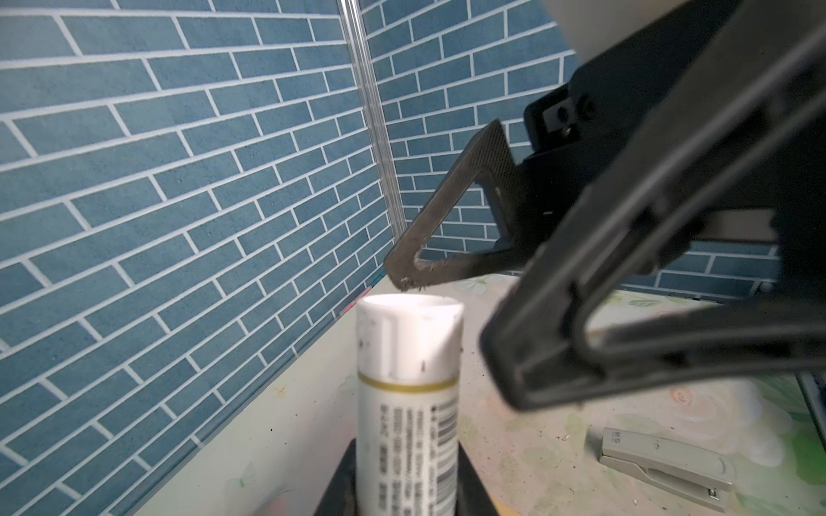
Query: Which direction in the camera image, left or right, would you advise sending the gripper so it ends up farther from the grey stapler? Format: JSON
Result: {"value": "left"}
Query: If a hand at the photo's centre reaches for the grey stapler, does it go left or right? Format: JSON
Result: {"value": "right"}
